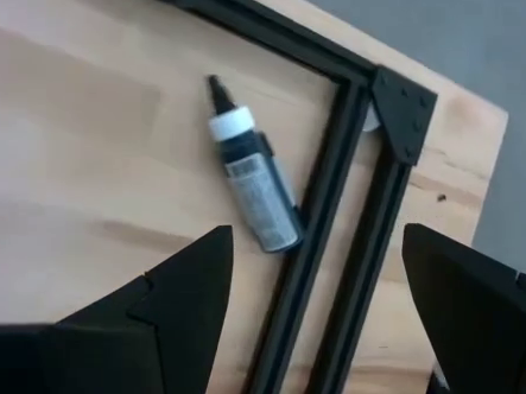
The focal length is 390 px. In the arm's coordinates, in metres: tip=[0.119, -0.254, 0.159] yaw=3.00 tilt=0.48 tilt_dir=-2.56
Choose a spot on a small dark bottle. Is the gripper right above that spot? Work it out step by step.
Small dark bottle: at (265, 199)
Going straight down, the gripper lands at: (218, 196)
Offset right in the image ≈ 0.025 m
Offset up in the image ≈ 0.000 m
Image right, in the arm's axes = (cos(yaw), sin(yaw)) = (cos(3.00), sin(3.00)) = (-0.990, 0.141)
Image up, in the arm's axes = (-sin(yaw), cos(yaw)) = (-0.141, -0.990)
Move = offset right × image right + offset up × image up = 0.025 × (-0.990, 0.141) + 0.000 × (-0.141, -0.990) = (-0.025, 0.004) m
Goal = tip + move = (0.119, -0.254) + (-0.025, 0.004) = (0.094, -0.250) m
Length of the move = √((-0.025)² + 0.004²) = 0.025 m
Lined up (within 0.02 m)? 0.025 ≥ 0.02, so no
